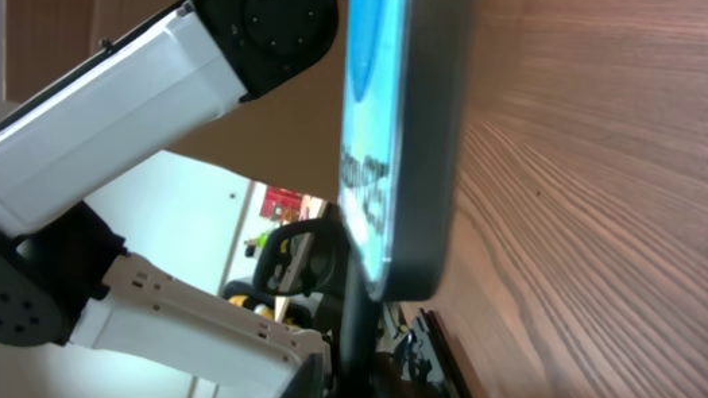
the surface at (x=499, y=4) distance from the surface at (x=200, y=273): 89.9 in
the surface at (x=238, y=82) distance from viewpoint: 9.4 in
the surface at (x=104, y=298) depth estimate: 12.0 in
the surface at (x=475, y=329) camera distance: 18.1 in
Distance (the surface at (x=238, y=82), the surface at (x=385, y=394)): 8.1 in
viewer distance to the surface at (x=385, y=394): 2.8 in
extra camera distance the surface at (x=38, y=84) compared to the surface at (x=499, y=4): 6.0 in
